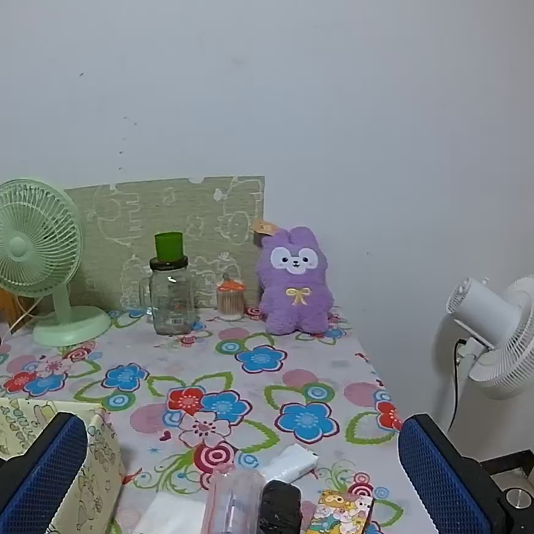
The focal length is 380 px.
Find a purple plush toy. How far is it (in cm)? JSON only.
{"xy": [297, 300], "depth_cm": 68.6}
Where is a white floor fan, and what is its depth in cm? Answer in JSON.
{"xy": [518, 328], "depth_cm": 63.0}
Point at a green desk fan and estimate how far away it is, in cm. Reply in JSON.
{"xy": [29, 228], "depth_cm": 54.7}
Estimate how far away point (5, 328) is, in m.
0.86
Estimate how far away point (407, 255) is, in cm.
80.2
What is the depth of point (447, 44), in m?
0.61
